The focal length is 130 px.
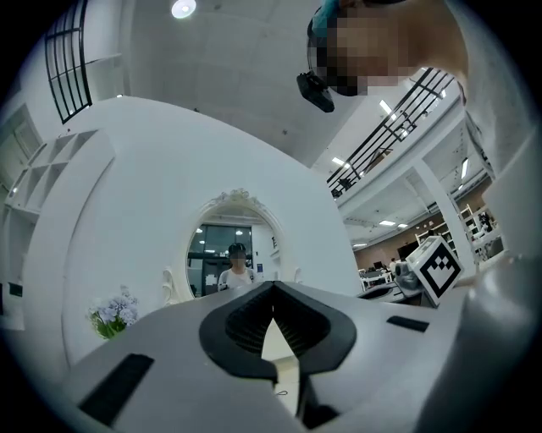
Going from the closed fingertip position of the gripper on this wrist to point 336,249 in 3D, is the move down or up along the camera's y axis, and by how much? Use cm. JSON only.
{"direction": "down", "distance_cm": 17.3}

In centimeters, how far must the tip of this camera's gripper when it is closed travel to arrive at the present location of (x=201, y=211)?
58.7

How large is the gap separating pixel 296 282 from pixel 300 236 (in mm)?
271

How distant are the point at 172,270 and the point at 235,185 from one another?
0.56 meters

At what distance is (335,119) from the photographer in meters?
3.26

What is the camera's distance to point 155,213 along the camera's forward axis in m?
0.50

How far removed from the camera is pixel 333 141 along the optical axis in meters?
3.75

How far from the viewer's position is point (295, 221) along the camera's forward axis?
0.80m

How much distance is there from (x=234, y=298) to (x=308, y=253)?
70.5cm

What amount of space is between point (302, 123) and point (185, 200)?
4487 millimetres

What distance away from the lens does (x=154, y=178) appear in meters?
0.58

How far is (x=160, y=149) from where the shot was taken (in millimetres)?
688

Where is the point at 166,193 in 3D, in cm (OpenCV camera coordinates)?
(-55.9, -12.8, 57.0)

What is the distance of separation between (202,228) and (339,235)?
0.93m

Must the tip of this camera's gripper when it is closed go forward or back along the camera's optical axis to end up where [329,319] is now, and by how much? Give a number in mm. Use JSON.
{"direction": "back", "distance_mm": 60}

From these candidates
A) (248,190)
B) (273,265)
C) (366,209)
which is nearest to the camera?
(273,265)

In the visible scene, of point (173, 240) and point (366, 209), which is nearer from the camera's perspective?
point (173, 240)

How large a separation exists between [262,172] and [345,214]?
2.99 metres

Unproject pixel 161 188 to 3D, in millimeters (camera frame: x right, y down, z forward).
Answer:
(-603, -160, 572)

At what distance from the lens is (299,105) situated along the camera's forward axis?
10.133 feet

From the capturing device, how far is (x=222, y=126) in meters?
1.10

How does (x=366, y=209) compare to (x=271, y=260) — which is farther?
(x=366, y=209)

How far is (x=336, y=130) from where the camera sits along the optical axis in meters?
3.52

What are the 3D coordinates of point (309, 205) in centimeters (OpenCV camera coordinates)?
(29.6, -9.1, 94.3)

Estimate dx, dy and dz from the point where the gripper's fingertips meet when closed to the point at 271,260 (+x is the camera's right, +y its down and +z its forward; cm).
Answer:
(-0.3, 17.2, 53.8)

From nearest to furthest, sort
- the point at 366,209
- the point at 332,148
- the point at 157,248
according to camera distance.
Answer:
the point at 157,248
the point at 366,209
the point at 332,148

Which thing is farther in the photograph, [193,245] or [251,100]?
[251,100]
